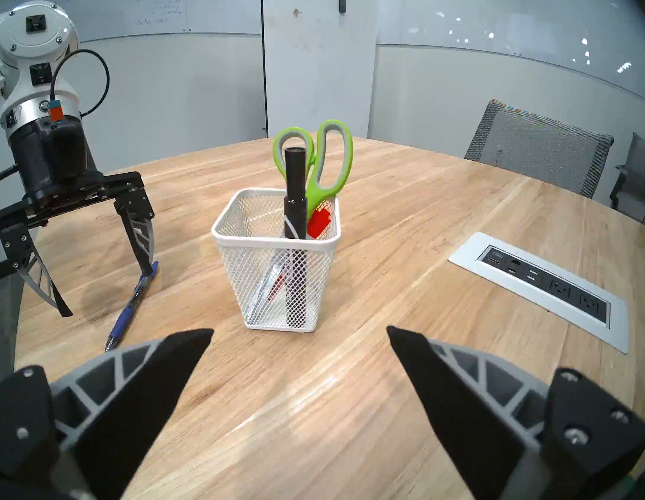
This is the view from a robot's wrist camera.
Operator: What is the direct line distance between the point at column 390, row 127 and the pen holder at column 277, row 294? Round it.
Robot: 295cm
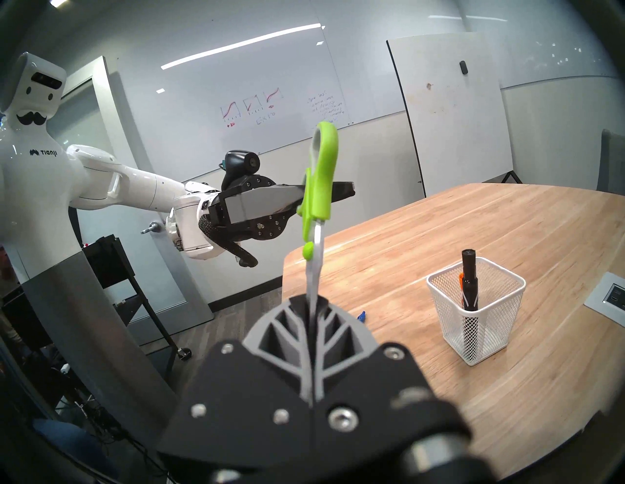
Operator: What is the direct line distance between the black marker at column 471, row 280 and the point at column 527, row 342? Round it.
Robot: 16cm
